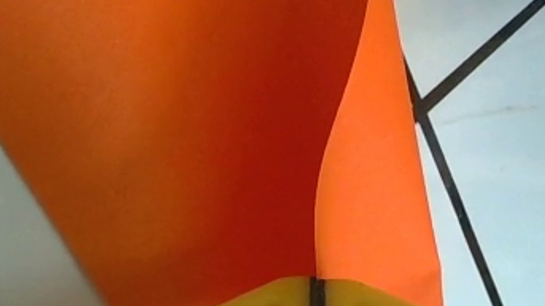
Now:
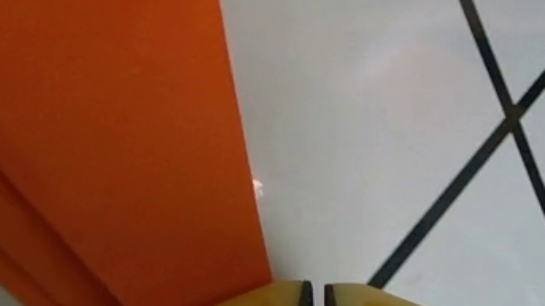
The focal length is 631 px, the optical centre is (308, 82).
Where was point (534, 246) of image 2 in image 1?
out of view
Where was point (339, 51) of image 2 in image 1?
out of view
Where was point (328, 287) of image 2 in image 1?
on the gripper
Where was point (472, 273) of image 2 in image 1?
out of view
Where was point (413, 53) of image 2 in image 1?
out of view
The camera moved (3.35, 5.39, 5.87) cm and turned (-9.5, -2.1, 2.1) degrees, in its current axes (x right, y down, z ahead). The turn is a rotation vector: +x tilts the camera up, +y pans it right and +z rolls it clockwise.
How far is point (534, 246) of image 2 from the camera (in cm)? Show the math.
In image 1: out of view, so can't triangulate
Depth ~ 14.0 cm
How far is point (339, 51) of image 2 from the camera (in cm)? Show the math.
In image 1: out of view, so can't triangulate
Depth ~ 10.2 cm
